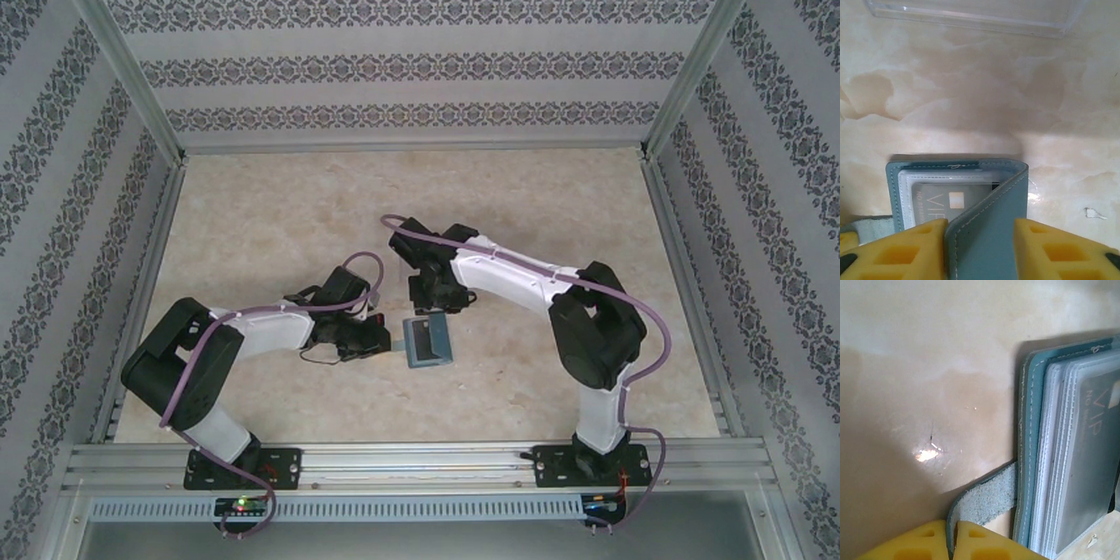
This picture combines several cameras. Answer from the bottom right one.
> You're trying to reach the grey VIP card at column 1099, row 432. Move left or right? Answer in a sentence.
To bring the tool in line with the grey VIP card at column 1099, row 432, nudge it right.
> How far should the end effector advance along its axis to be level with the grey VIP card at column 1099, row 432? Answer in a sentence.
Counting only the direction the gripper points, the grey VIP card at column 1099, row 432 is ahead of the jaw tips by 22 millimetres.
